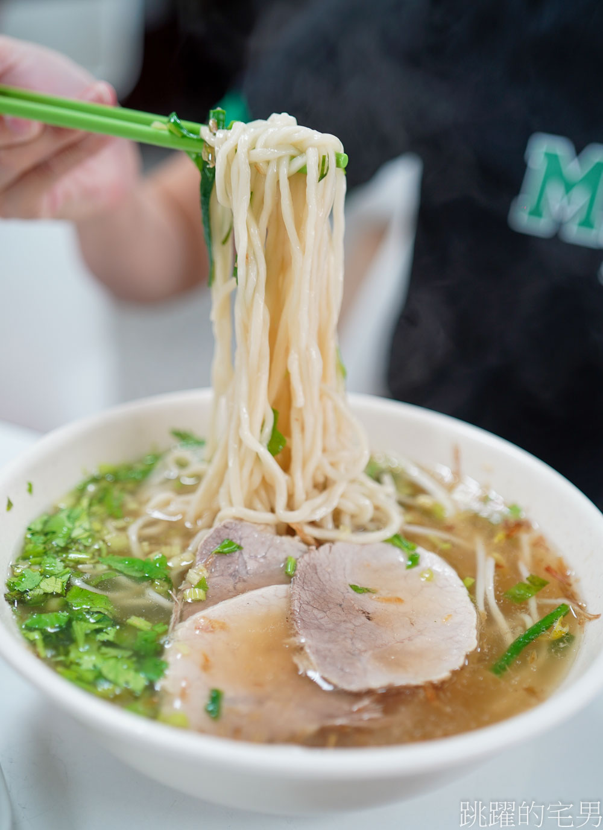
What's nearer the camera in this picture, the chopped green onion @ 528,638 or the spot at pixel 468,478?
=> the chopped green onion @ 528,638
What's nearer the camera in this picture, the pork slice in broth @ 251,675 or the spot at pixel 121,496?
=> the pork slice in broth @ 251,675
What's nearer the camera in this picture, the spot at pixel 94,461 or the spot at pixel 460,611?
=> the spot at pixel 460,611
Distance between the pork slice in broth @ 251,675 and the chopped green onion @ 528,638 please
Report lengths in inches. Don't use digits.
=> four inches
